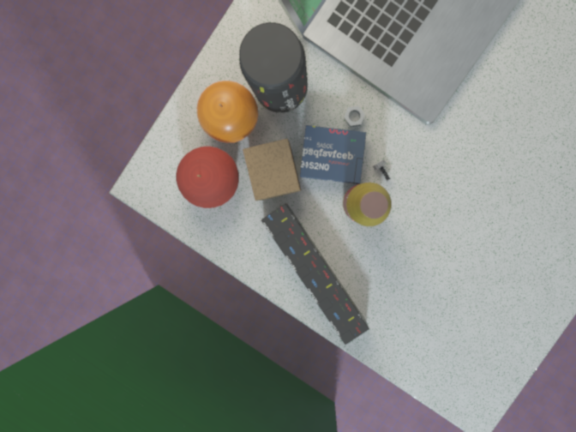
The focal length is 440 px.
> closest to cam between the box located at (333, 154) and the jar located at (274, 66)? Reply in plain English.
The jar is nearer.
> What's the depth to the nut located at (358, 111)? Reply in plain English.
Approximately 60.8 cm.
> Is the separation between the spot at pixel (107, 165) and the camera under 350 cm?
Yes.
> Give me the range from the camera to the spot at pixel (216, 210). Reply in plain English.
63.9 cm, roughly.
> How far back is the spot at pixel (90, 356) relative to the spot at pixel (380, 179), as seen by the camera? Reply in plain English.
It's 26.8 cm deeper.
> Checking: how far is the spot at pixel (220, 116) from my camera right now? Reply in plain English.
Depth: 55.8 cm.
> Along the viewing direction, how far away is the spot at pixel (280, 171)? Reply in plain English.
It's 57.4 cm away.
> In three-dimensional space, how far apart are the spot at pixel (280, 171) and the spot at pixel (107, 165)? Reply in plain English.
Approximately 101.5 cm.
